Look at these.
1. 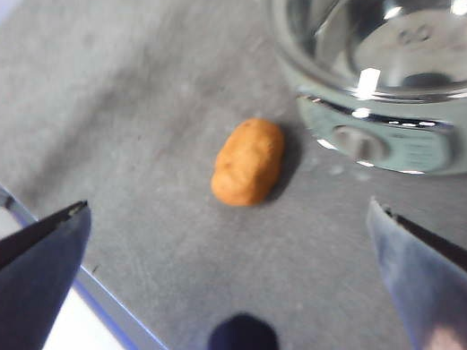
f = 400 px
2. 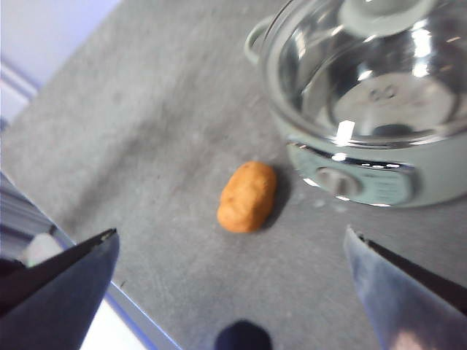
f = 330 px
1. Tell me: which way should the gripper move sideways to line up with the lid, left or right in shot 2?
right
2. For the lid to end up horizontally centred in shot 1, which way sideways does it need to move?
left
